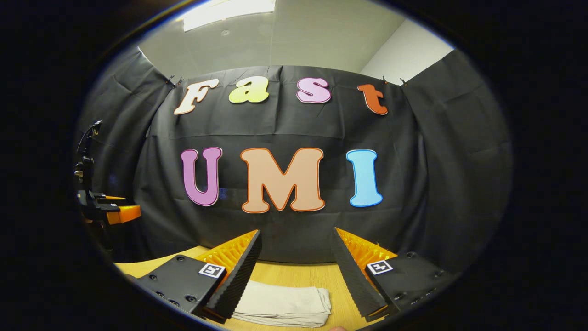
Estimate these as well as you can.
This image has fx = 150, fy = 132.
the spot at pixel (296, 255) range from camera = 23.5 in
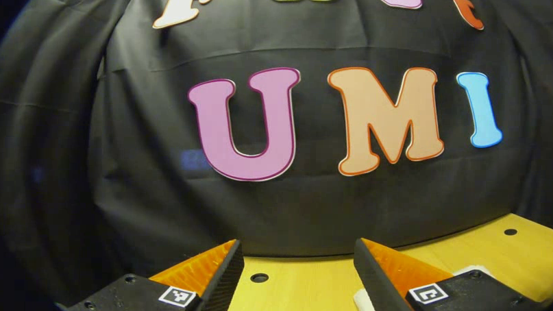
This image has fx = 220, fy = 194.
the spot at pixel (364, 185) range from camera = 20.8 in
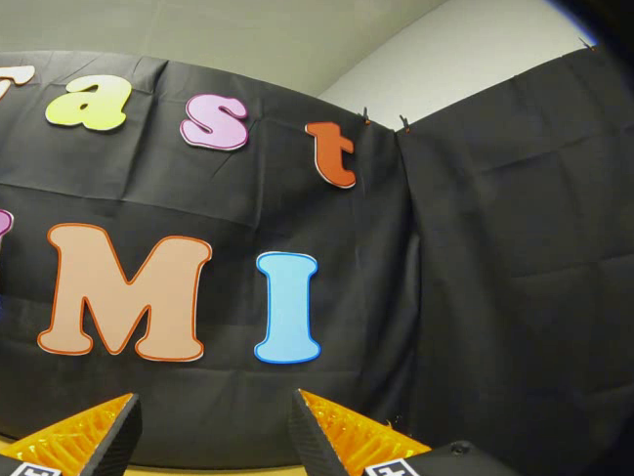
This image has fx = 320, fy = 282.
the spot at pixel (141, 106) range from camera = 28.6 in
